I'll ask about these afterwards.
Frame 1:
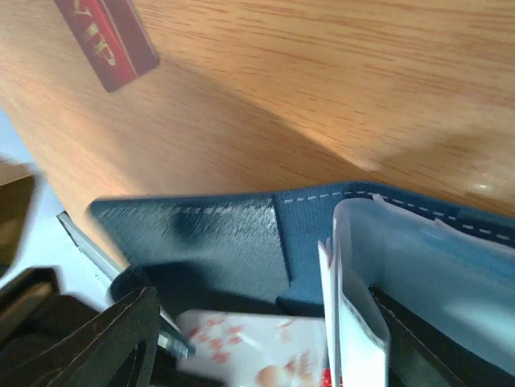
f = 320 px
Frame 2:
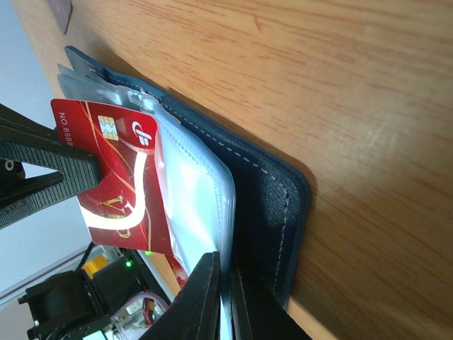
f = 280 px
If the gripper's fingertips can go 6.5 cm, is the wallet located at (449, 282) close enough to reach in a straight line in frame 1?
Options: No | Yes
Yes
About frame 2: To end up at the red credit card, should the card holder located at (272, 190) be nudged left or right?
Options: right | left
left
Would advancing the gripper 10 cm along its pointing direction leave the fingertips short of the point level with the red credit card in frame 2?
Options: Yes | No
No
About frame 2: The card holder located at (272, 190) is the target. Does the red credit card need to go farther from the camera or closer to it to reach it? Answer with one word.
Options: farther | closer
closer
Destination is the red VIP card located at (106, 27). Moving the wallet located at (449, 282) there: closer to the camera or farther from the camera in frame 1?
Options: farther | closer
farther
